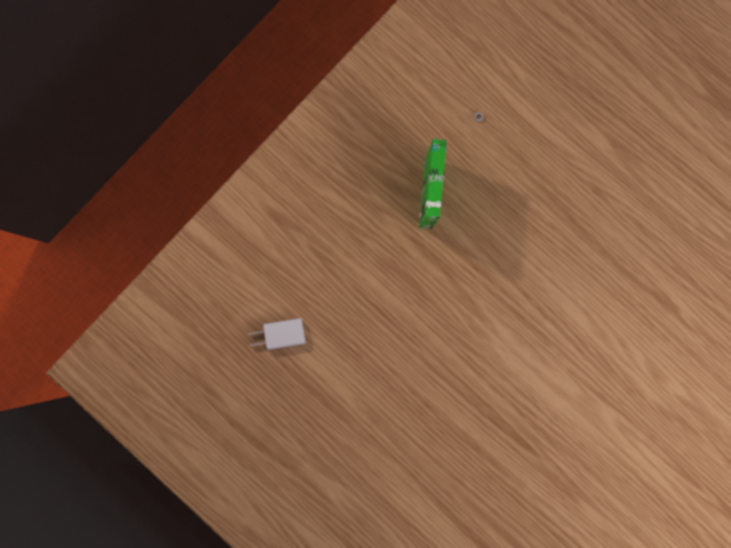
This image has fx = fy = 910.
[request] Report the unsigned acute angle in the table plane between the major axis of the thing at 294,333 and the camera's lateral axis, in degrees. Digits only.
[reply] 9
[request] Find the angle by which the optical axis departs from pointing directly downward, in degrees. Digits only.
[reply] 4
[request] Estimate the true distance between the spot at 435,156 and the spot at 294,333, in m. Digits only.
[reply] 0.252
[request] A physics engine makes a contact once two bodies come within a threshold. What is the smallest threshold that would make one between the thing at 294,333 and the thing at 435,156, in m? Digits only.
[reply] 0.168
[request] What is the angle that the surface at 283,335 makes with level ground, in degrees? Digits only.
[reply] 0
